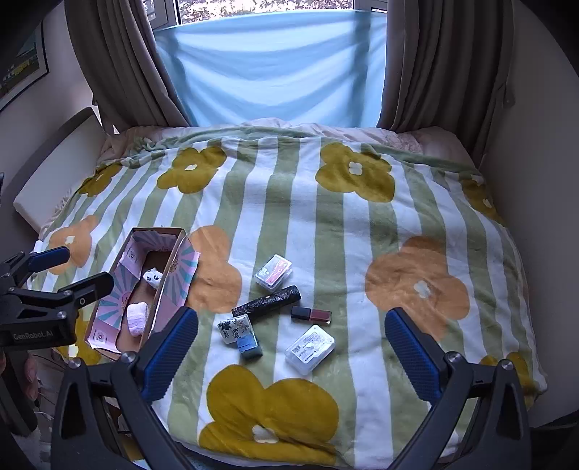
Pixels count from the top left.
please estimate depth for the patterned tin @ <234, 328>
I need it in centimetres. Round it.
Close to 40cm.
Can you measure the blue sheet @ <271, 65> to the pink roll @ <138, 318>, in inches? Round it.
44in or so.
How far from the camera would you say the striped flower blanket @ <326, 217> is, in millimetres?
561mm.
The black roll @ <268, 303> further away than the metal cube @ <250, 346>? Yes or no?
yes
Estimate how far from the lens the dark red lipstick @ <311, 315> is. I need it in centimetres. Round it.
I'd say 43cm.
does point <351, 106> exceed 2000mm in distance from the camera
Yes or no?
no
